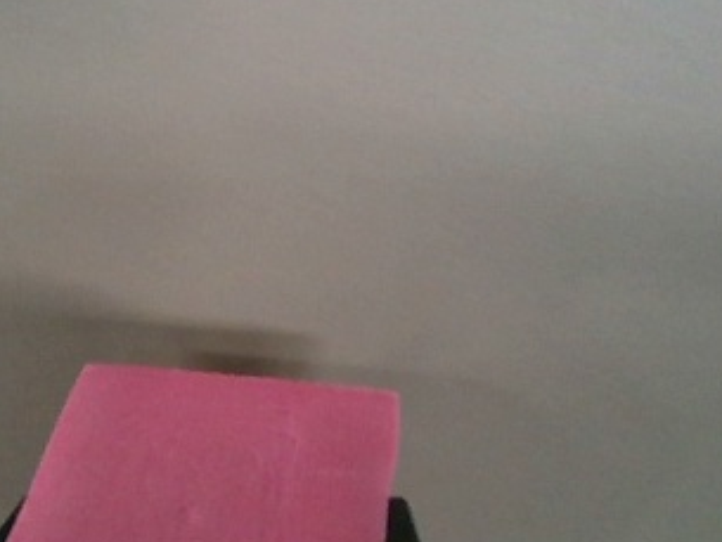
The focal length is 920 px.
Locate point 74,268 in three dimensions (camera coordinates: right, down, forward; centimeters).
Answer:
(-6.2, 0.0, 19.3)

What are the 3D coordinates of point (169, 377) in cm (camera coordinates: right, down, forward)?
(-3.6, 2.0, 17.1)

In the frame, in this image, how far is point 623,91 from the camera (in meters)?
0.186

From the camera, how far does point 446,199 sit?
0.193m

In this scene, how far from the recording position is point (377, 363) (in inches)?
8.18

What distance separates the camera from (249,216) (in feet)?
0.627

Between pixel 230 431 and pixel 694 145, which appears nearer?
pixel 230 431

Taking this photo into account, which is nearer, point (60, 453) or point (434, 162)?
point (60, 453)

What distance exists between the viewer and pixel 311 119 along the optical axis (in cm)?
18.4

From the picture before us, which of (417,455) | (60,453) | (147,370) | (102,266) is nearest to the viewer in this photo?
(60,453)

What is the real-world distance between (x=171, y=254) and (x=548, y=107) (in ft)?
0.273

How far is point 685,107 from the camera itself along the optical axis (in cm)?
18.9

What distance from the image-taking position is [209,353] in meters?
0.204

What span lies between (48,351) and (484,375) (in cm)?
9.8

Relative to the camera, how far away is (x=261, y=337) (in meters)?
0.203

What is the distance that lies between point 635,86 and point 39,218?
0.409ft

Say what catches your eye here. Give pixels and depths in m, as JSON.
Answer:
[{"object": "hot pink block", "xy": [218, 486], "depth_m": 0.144}]
